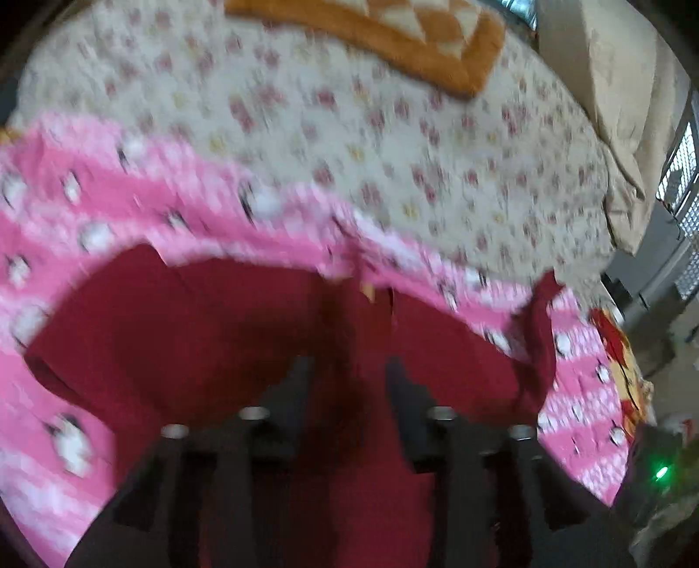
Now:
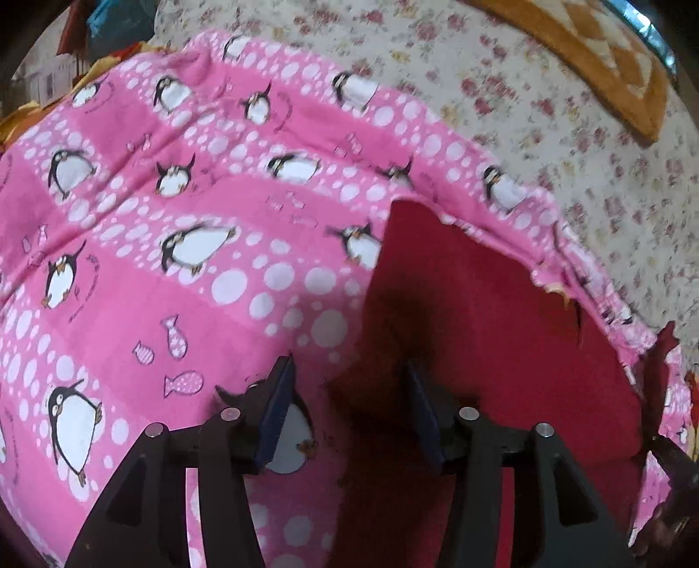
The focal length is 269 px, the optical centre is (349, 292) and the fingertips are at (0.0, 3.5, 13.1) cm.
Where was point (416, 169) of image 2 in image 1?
[185, 208]
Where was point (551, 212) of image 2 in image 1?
[321, 205]
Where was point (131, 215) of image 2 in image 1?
out of view
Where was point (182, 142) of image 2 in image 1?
[20, 234]
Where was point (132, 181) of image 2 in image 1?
out of view
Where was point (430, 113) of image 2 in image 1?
[189, 152]
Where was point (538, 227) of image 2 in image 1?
[313, 224]
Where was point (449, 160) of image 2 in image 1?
[210, 190]
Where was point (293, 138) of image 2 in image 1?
[95, 207]
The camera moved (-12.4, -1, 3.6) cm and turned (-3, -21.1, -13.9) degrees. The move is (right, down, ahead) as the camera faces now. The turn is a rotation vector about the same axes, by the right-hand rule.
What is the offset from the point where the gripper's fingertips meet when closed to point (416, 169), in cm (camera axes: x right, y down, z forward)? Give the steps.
Match in image 1: (185, 208)
Lens distortion: too large to triangulate
Depth by eye ≈ 25.3 cm
Right of the camera ≈ 7.0 cm
Down from the camera ≈ -12.8 cm
From the fingertips = (right, down, depth) - fingertips = (7.0, -12.8, 25.3) - (0.0, 3.5, 13.1) = (7.0, -16.3, 12.2) cm
Would closing now pinch that exact spot? no
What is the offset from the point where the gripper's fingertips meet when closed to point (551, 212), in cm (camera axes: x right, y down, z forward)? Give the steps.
Match in image 1: (321, 205)
Lens distortion: too large to triangulate
Depth by eye ≈ 22.2 cm
Right of the camera ≈ 21.9 cm
Down from the camera ≈ -8.8 cm
From the fingertips = (right, down, depth) - fingertips = (21.9, -8.8, 22.2) - (0.0, 3.5, 13.1) = (21.9, -12.3, 9.1) cm
Would closing now pinch that exact spot? no
